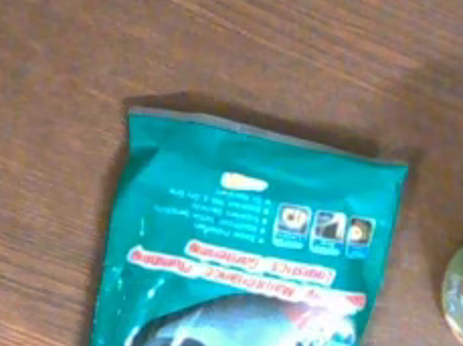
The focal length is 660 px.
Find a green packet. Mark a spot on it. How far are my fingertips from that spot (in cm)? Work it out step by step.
Where the fingertips would meet: at (145, 310), depth ≈ 9.5 cm
Green packet: at (255, 211), depth ≈ 31.2 cm
Forward = object depth - fingertip depth = 31.2 - 9.5 = 21.7 cm
Right of the fingertips ≈ 5.0 cm
Down from the fingertips ≈ 3.0 cm
Straight-line distance = sqrt(forward^2 + right^2 + down^2) = sqrt(21.7^2 + 5.0^2 + 3.0^2) = 22.5 cm
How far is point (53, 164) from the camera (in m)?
0.333
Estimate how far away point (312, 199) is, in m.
0.313
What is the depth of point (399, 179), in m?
0.322
